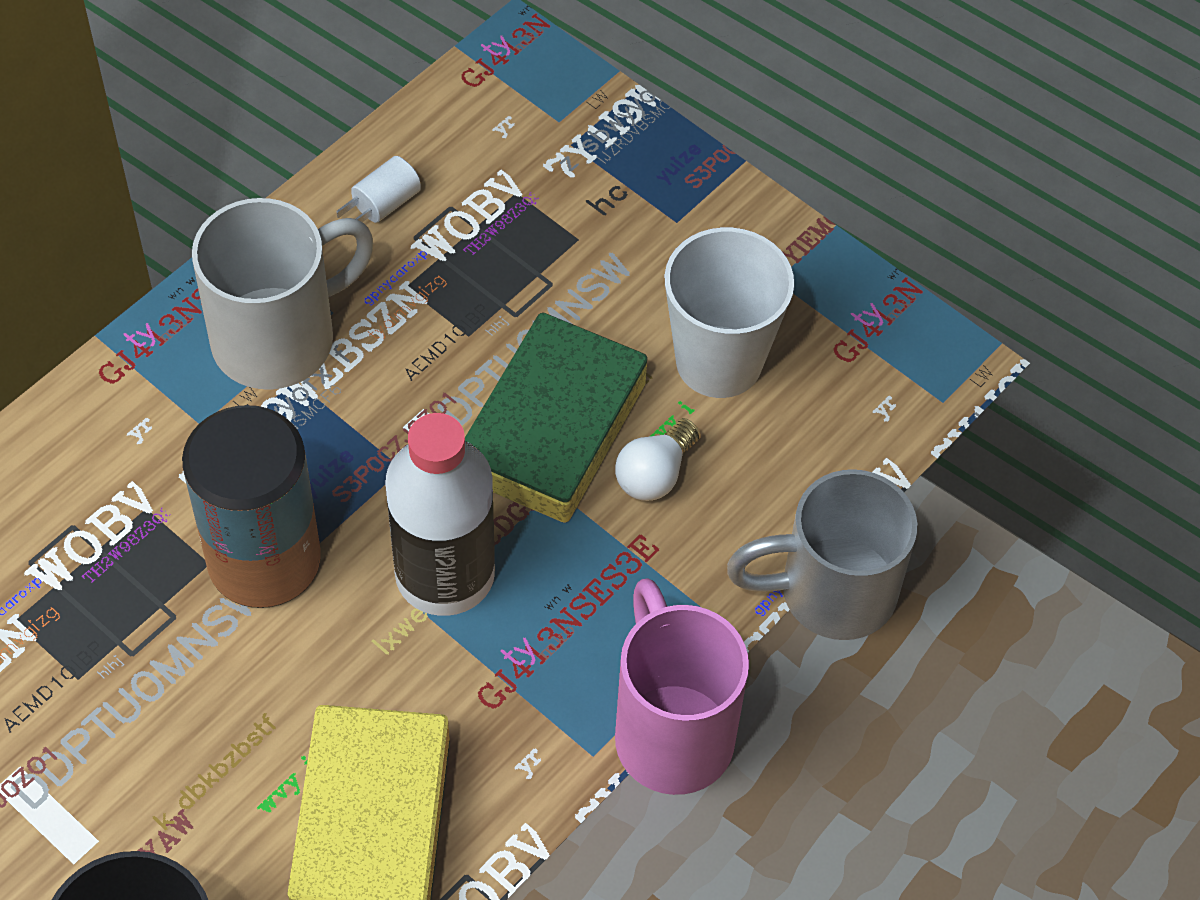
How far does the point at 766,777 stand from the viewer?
51.95 inches

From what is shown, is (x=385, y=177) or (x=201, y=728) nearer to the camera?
(x=201, y=728)

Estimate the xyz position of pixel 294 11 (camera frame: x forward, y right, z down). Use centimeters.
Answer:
(244.7, -31.5, -45.3)

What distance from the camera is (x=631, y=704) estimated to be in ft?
4.087

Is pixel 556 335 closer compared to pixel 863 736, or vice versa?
pixel 863 736

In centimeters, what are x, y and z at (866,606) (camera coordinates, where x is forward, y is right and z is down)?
(133.1, 15.0, 8.8)

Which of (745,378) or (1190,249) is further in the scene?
(1190,249)

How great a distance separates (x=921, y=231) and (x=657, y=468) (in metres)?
1.008

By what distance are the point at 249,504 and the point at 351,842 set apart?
0.615 feet

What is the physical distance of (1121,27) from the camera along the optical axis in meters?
2.464

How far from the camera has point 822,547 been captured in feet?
4.563

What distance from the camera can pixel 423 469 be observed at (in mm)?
1255

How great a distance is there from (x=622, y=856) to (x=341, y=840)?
0.506ft

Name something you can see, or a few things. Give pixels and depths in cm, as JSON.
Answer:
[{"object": "bulb", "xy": [655, 461], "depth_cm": 138.1}, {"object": "can", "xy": [253, 505], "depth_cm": 126.4}]

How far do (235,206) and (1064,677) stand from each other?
55.5cm

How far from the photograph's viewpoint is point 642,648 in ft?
4.206

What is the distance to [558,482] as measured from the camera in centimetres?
137.8

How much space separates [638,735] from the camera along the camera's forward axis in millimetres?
1266
